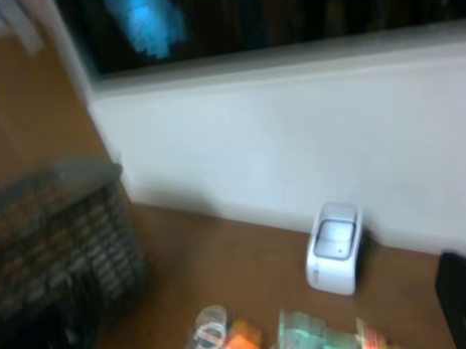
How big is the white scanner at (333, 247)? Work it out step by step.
Real size: about 17.5 cm
Edges: (328, 290), (339, 203)
Apparent size = sqrt((339 - 328)^2 + (290 - 203)^2) = 88 px
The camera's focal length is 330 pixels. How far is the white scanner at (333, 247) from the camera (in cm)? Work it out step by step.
Depth = focal length * real size / apparent size = 330 * 17.5 / 88 = 65.6 cm
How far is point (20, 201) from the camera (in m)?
0.707
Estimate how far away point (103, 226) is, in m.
0.601
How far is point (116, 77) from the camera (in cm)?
99.0
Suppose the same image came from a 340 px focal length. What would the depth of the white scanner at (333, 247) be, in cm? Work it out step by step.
Depth = focal length * real size / apparent size = 340 * 17.5 / 88 = 67.6 cm
